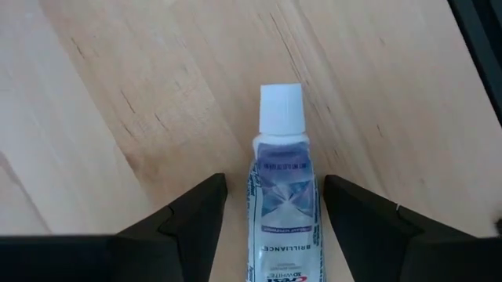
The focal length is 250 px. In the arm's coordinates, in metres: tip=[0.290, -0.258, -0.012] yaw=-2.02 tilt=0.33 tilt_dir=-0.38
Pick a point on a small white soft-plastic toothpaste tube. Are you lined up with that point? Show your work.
Small white soft-plastic toothpaste tube: pixel (285, 238)
Spot straight below the gripper: (276, 187)
Offset right in the picture ~ 0.002 m
Offset up in the picture ~ -0.013 m
Picture right, in the arm's axes = (cos(yaw), sin(yaw)) = (cos(-2.02), sin(-2.02)) = (-0.434, -0.901)
Picture up, in the arm's axes = (-sin(yaw), cos(yaw)) = (0.901, -0.434)
Move = offset right * picture right + offset up * picture up = 0.002 * (-0.434, -0.901) + (-0.013) * (0.901, -0.434) = (-0.013, 0.004) m
Goal = tip + move = (0.290, -0.258) + (-0.013, 0.004) = (0.277, -0.254) m
Distance to move = sqrt((-0.013)**2 + 0.004**2) = 0.014 m
Lined up (within 0.02 m)? 0.014 < 0.02, so yes
